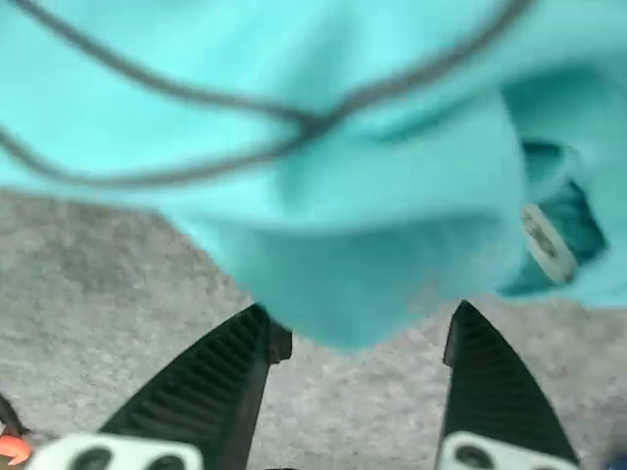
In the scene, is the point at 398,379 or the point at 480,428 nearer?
the point at 480,428

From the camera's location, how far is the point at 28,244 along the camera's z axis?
14.5 cm

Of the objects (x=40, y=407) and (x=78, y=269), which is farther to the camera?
(x=40, y=407)

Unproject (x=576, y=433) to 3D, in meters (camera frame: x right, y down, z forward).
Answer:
(0.133, 0.101, 0.222)

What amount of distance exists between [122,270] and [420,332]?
11.4cm

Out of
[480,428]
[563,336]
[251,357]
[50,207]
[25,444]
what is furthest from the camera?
[25,444]

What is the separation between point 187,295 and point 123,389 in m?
0.07

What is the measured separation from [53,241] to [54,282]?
0.02 metres

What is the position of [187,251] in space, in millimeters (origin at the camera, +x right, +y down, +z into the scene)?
(-41, 6, 150)

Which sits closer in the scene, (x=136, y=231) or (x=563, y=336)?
(x=136, y=231)

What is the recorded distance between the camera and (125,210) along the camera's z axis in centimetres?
13.7

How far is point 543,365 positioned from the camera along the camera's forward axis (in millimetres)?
189

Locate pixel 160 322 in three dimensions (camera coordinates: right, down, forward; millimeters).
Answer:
(-59, 36, 175)

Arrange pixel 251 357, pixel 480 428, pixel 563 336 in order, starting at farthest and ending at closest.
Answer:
1. pixel 563 336
2. pixel 251 357
3. pixel 480 428

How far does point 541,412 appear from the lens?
0.09 meters

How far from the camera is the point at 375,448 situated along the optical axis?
0.764 feet

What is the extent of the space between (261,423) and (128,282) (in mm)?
106

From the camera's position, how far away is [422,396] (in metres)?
0.20

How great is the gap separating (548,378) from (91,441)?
187mm

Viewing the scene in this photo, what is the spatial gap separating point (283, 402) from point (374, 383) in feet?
0.14

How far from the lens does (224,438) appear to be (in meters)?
0.08

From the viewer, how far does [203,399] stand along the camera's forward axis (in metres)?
0.09

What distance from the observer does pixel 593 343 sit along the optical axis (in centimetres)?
18.0
